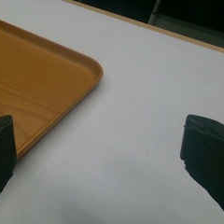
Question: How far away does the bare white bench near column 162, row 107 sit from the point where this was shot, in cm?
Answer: 24 centimetres

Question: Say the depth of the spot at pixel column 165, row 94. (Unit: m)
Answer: 0.26 metres

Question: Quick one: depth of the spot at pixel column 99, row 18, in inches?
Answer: 16 inches

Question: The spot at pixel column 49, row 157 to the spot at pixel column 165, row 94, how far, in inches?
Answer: 7 inches

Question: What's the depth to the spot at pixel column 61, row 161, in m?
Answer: 0.16 metres

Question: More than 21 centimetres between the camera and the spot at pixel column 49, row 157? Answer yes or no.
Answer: no

